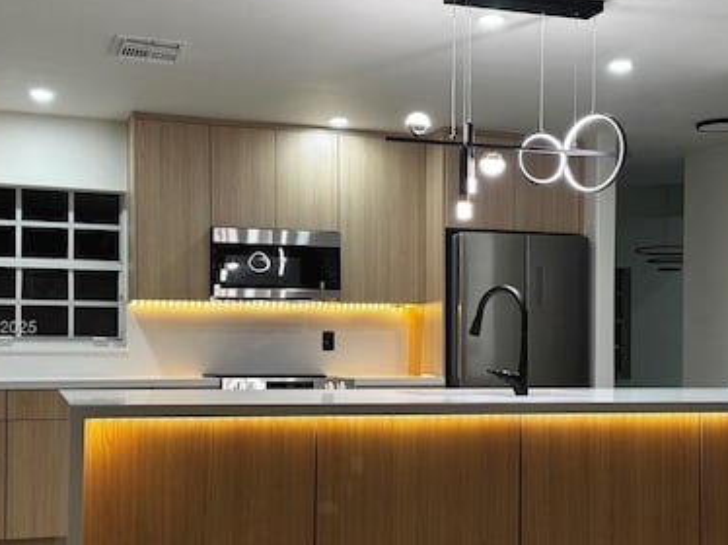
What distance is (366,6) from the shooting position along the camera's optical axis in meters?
4.34

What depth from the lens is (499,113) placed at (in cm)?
629

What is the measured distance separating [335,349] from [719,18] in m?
3.53

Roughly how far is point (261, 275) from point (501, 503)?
302 cm

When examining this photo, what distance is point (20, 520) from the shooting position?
19.3ft

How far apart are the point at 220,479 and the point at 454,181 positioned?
358 centimetres

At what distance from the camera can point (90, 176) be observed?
6.72 metres

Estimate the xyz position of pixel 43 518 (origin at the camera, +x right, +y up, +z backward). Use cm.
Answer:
(-178, -137, -593)

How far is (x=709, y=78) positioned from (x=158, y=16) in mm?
2756

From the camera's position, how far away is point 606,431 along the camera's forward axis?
398cm

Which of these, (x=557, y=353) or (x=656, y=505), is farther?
(x=557, y=353)

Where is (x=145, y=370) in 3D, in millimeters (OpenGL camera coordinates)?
(-1378, -622, -6755)

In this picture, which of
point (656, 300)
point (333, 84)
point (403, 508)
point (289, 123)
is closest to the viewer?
point (403, 508)

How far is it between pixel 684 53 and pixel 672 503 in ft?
7.03

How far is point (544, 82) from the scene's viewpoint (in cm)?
547

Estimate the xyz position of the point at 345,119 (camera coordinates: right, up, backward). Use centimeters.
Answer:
(-11, 92, -653)

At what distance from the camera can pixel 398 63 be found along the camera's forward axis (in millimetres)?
5187

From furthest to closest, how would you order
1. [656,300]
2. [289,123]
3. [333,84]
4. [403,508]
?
[656,300] → [289,123] → [333,84] → [403,508]

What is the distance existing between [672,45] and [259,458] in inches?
107

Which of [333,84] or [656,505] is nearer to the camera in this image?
[656,505]

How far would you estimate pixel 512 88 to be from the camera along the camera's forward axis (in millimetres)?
5628

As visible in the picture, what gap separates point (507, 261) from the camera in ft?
22.0

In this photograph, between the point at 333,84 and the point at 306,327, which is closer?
the point at 333,84
